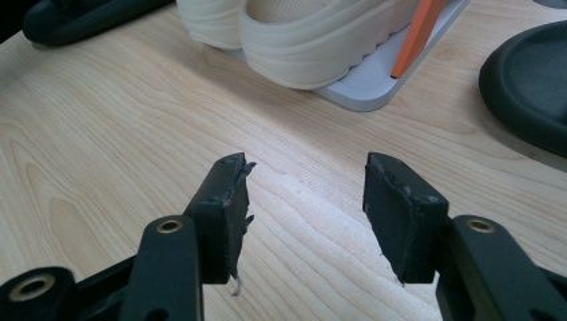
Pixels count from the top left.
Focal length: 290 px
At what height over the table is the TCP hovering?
The drop is 76 mm.

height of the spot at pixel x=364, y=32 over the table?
Its height is 39 mm.

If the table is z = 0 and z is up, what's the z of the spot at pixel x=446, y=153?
Its height is 0 mm.

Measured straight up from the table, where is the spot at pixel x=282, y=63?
It's 43 mm up.

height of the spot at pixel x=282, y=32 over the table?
Its height is 62 mm.

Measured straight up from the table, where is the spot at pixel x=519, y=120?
It's 16 mm up.

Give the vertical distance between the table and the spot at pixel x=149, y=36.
It's 0 mm up.

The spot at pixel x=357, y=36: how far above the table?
It's 40 mm up.

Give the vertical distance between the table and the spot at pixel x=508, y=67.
Its height is 23 mm.

